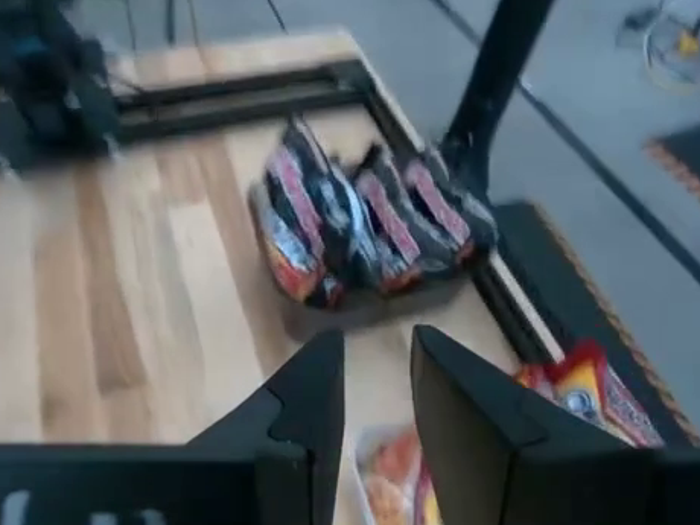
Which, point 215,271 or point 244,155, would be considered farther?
point 244,155

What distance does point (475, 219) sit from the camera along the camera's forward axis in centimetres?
42.4

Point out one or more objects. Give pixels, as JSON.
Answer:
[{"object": "black post", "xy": [502, 63]}]

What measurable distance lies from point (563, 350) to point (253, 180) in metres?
0.355

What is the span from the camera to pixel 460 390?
77 mm

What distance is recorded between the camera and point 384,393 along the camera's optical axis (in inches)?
16.57

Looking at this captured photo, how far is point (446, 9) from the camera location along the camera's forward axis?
251.0 cm

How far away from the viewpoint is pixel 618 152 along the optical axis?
203.4cm

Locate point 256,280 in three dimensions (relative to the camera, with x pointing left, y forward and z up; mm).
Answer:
(90, 466, -17)

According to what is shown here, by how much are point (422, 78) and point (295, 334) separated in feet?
6.360

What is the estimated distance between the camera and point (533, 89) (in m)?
2.217

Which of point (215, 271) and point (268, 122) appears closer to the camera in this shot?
point (215, 271)

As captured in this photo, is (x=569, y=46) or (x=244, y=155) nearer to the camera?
(x=244, y=155)

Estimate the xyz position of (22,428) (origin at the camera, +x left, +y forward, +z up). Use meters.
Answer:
(0.251, 0.363, -0.127)

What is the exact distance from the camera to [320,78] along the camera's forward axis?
0.624 metres

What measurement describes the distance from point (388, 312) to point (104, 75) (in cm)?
39.4

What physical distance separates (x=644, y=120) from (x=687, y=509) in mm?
2573

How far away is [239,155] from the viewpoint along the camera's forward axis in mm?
556
